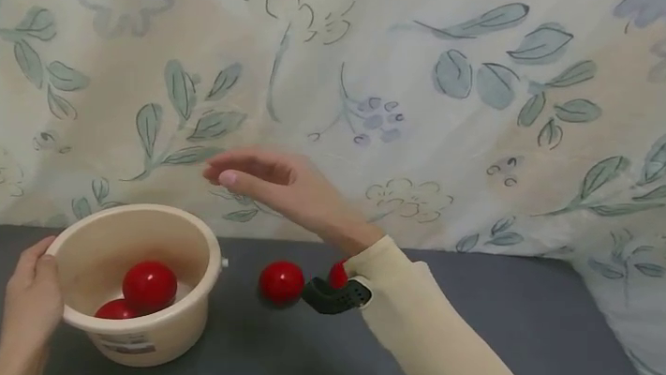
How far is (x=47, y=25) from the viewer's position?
442 millimetres

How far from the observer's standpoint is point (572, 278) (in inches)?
30.62

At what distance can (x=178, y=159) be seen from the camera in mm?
566

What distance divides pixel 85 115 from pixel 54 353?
34.6 centimetres

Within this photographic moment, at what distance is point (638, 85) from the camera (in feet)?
1.854

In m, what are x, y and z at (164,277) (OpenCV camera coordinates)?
(-0.217, 0.129, 0.540)

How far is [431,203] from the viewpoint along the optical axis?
0.686 meters

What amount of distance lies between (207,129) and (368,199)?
0.267 meters

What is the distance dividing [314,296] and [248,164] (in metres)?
0.147

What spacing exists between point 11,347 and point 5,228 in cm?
40.6

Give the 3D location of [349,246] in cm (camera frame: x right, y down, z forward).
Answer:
(1.4, 5.8, 39.0)

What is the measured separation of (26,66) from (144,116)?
5.41 inches

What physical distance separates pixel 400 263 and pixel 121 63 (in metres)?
0.397

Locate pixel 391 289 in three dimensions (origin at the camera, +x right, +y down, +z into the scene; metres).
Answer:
(0.049, 0.096, 0.373)

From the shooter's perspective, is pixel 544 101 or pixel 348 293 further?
pixel 544 101

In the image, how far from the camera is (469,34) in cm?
50.5

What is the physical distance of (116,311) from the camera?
0.521 meters

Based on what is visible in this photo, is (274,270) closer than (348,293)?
No

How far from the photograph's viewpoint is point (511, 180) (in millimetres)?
667

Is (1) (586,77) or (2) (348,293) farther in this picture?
(1) (586,77)

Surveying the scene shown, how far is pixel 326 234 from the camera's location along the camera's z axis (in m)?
0.383
